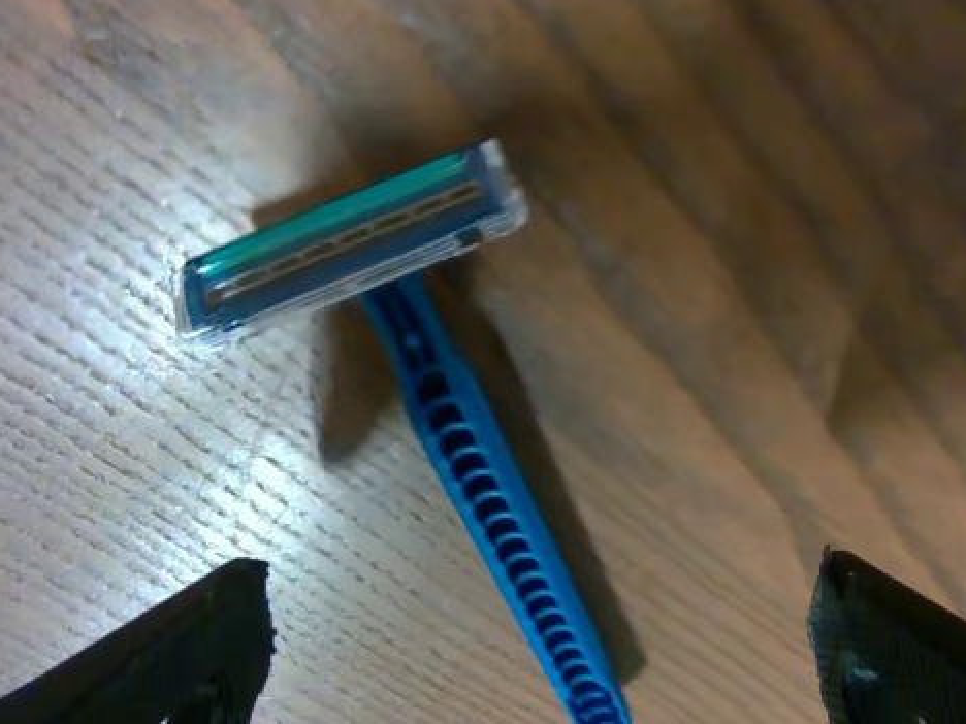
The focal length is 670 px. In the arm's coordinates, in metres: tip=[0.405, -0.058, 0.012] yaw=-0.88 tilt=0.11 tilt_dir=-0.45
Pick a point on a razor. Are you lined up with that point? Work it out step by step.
Razor: pixel (451, 423)
Where the gripper would land: (512, 526)
Error right in the picture: about -0.009 m
Error up in the picture: about 0.019 m
Picture right, in the arm's axes = (cos(yaw), sin(yaw)) = (cos(-0.88), sin(-0.88)) = (0.637, -0.771)
Picture up, in the arm's axes = (-sin(yaw), cos(yaw)) = (0.771, 0.637)
Move = error right * picture right + error up * picture up = -0.009 * (0.637, -0.771) + 0.019 * (0.771, 0.637) = (0.009, 0.019) m
New position = tip + move = (0.405, -0.058) + (0.009, 0.019) = (0.414, -0.039) m
Length of the move = sqrt(0.009^2 + 0.019^2) = 0.021 m
Lined up (within 0.02 m)? 0.021 >= 0.02, so no
